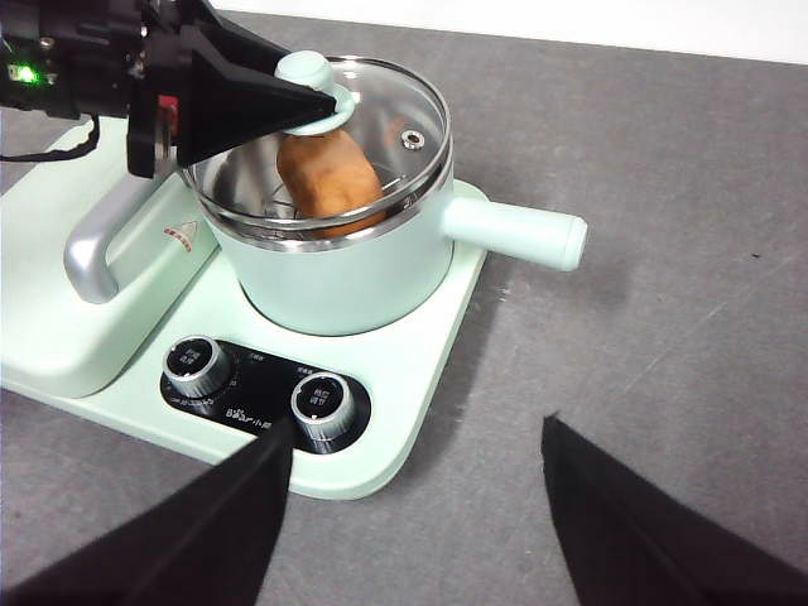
Is the width of the side handle too great for fingers that open to 0.01 m? Answer yes or no.
Yes.
In image coordinates, is the side handle located right or left of the lid?
Right.
Which way in the image, up or down, should the robot move the lid to put it at the side handle?
Down.
Determine whether the small steamer is down or up from the lid in the image.
Down.
For the small steamer to end up at the side handle, does it shift right or left?
Right.
